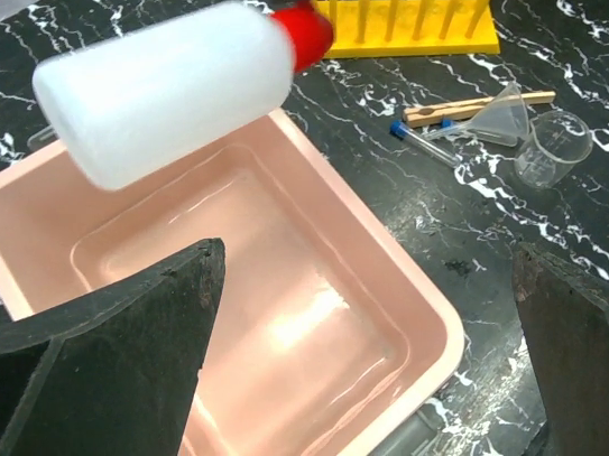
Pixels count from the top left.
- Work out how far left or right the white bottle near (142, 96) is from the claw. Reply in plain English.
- Roughly 8.9 cm to the left.
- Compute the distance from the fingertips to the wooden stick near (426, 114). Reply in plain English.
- I'd put it at 39.9 cm.
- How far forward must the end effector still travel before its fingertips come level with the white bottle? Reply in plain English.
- 6.9 cm along the approach axis.
